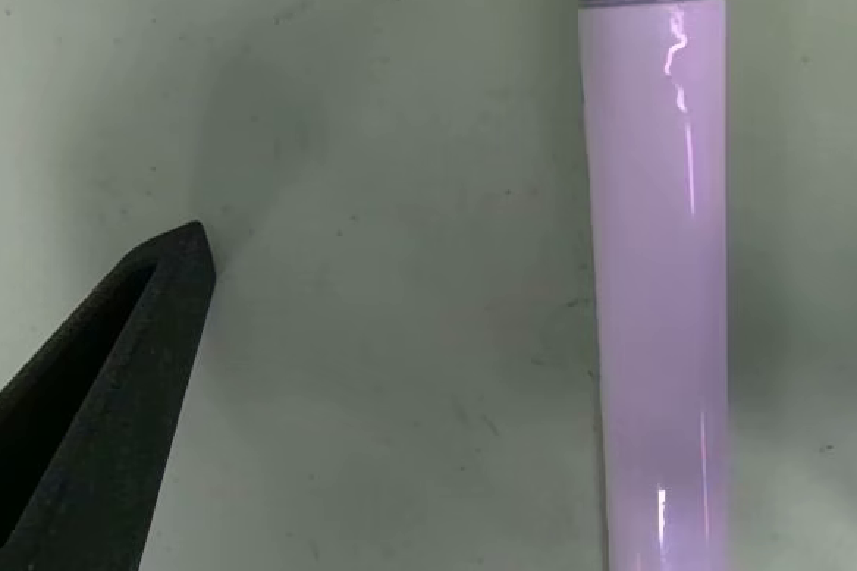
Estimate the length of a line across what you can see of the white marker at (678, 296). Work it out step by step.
Real size ~ 1.5 cm
Edge pixels: (594, 298), (726, 296)
Apparent size = sqrt((726 - 594)**2 + (298 - 296)**2) = 132 px
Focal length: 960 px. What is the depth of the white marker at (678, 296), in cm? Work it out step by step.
Depth = focal length * real size / apparent size = 960 * 1.5 / 132 = 10.9 cm
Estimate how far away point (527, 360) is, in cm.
12.2
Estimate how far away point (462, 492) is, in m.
0.13
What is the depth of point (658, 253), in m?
0.10
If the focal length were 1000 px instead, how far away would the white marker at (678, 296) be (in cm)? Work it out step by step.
Depth = focal length * real size / apparent size = 1000 * 1.5 / 132 = 11.4 cm
